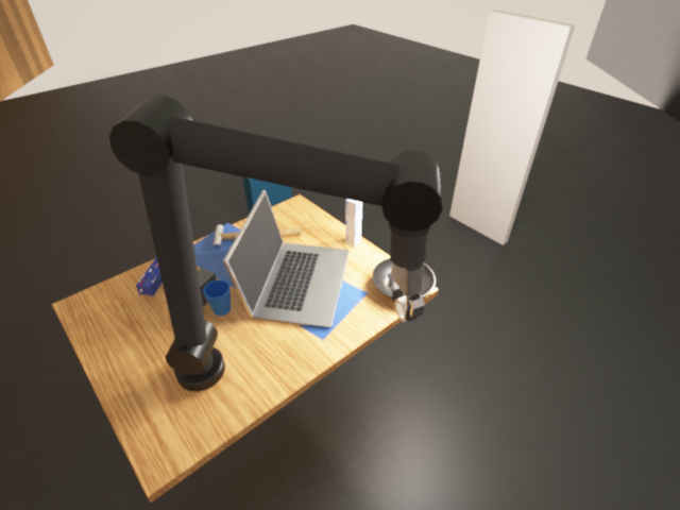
<question>Please give distance of the laptop at 284,273 from the spot at pixel 572,361.</question>
<answer>1.40 m</answer>
<question>How far from the camera would you say the cup at 216,290 is?</question>
<answer>1.29 m</answer>
<question>How far is the box at 353,222 from where the picture was taken?</question>
<answer>1.46 m</answer>
<question>Camera-to-laptop at 284,273 range?</question>
<answer>1.41 m</answer>
<question>how far away is the box at 353,222 from the cup at 216,290</question>
<answer>0.49 m</answer>
